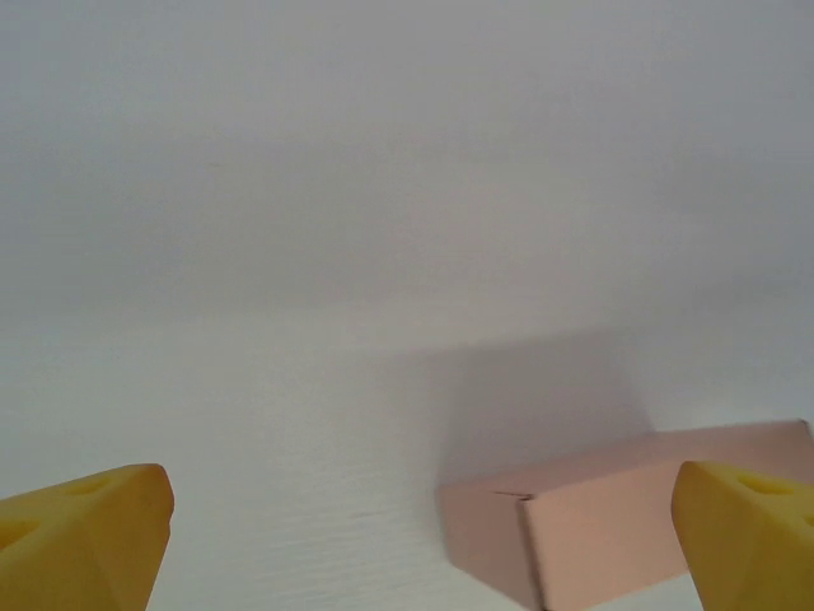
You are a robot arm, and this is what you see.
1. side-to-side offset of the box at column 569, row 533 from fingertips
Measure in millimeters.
54 millimeters to the right.
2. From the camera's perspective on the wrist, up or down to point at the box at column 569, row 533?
Down.
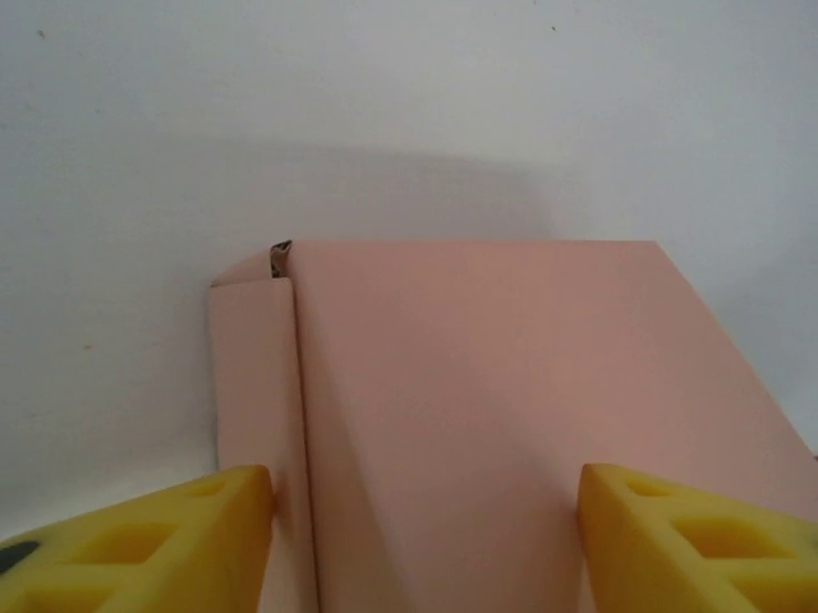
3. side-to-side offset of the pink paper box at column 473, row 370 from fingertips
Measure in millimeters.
11 millimeters to the right.
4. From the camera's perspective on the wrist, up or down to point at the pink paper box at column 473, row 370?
Up.
